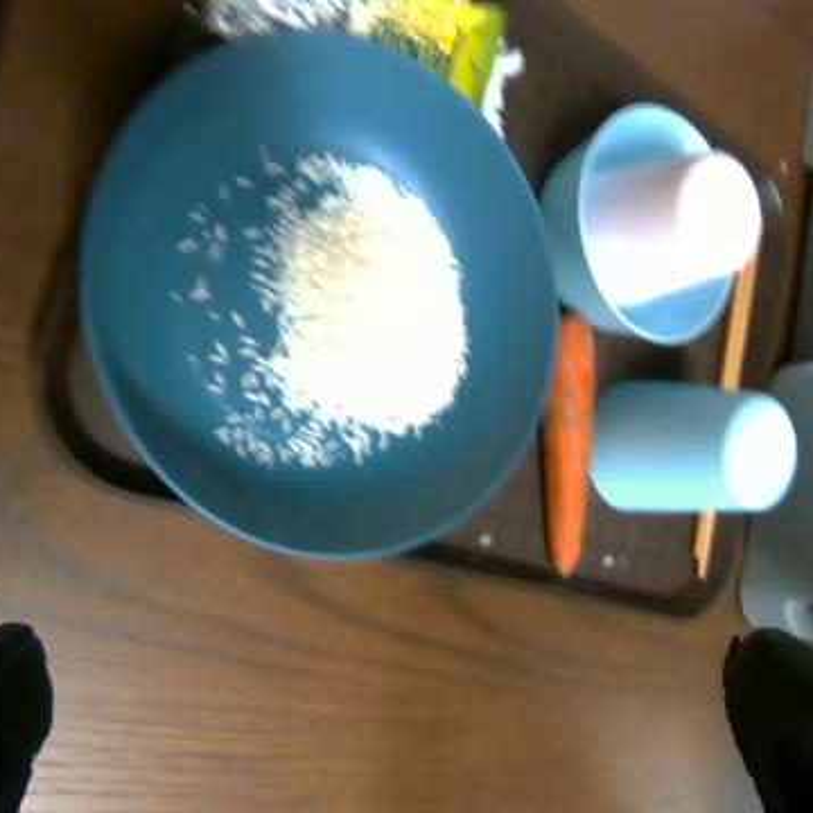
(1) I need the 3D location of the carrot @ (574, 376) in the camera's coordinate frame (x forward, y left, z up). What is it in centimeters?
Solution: 36.5, -9.3, 1.6
